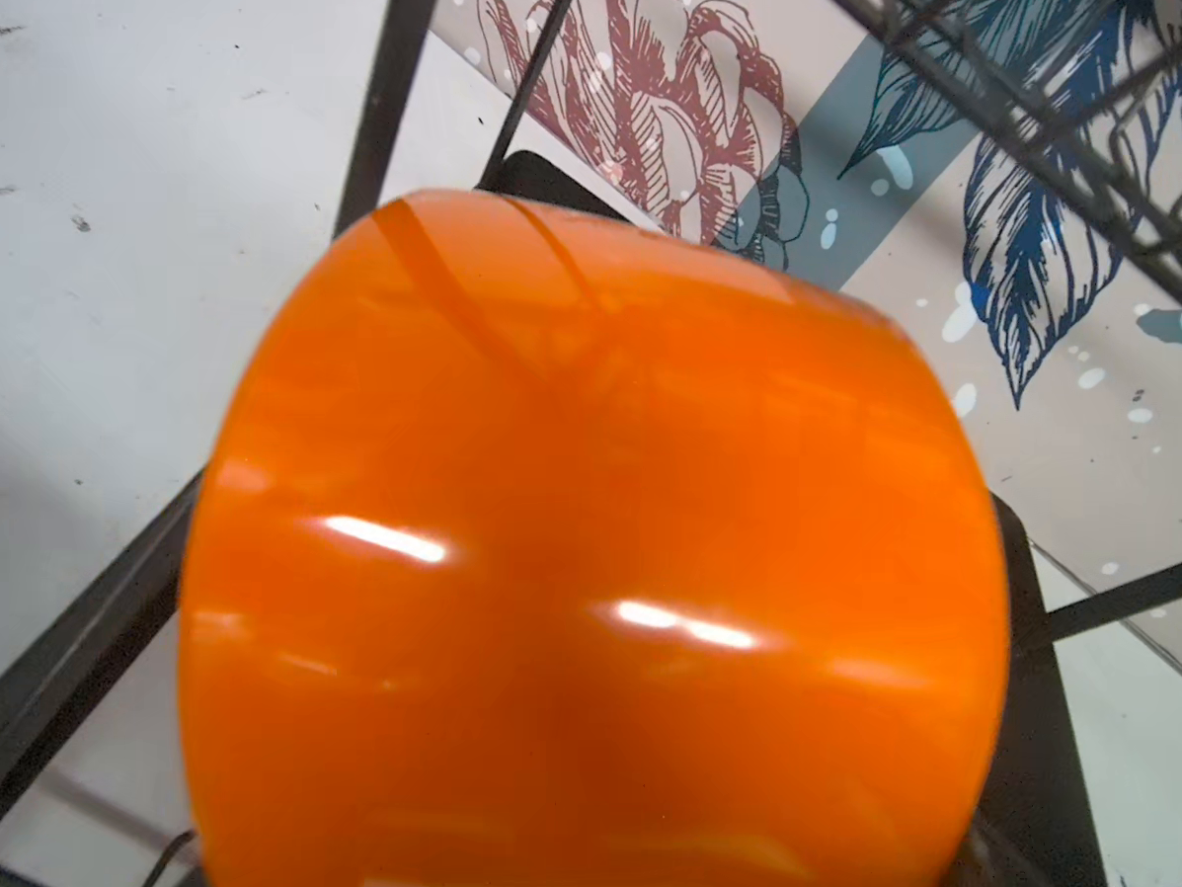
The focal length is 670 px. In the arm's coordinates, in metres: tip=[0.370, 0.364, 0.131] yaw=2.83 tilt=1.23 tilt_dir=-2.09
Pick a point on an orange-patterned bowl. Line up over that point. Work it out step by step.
Orange-patterned bowl: pixel (738, 648)
Going straight down, the gripper lands at: (598, 787)
Offset right in the picture ~ -0.013 m, after correcting for the viewing angle (in raw pixels, the point is right of the landing spot)
Offset up in the picture ~ 0.000 m
Picture right, in the arm's axes = (cos(yaw), sin(yaw)) = (cos(2.83), sin(2.83)) = (-0.952, 0.307)
Picture up, in the arm's axes = (-sin(yaw), cos(yaw)) = (-0.307, -0.952)
Move = offset right * picture right + offset up * picture up = -0.013 * (-0.952, 0.307) + 0.000 * (-0.307, -0.952) = (0.012, -0.004) m
New position = tip + move = (0.370, 0.364) + (0.012, -0.004) = (0.382, 0.360) m
Distance to move = sqrt(0.012**2 + (-0.004)**2) = 0.013 m
Lined up before moving (within 0.02 m)? 0.013 < 0.02, so yes
